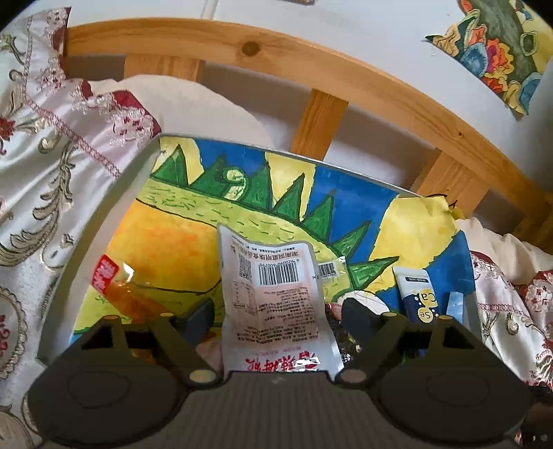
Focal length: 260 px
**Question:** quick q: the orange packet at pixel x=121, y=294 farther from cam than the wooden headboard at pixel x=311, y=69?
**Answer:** no

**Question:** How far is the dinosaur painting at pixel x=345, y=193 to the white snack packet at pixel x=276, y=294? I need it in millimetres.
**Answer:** Roughly 136 mm in a straight line.

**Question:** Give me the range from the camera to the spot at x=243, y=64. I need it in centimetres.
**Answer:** The camera is 24.3 cm from the spot at x=243, y=64.

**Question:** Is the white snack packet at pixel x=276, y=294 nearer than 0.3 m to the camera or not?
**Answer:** yes

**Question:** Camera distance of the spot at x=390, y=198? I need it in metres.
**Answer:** It's 0.265 m away.

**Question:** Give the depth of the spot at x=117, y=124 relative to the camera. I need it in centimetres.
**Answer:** The depth is 21.1 cm.

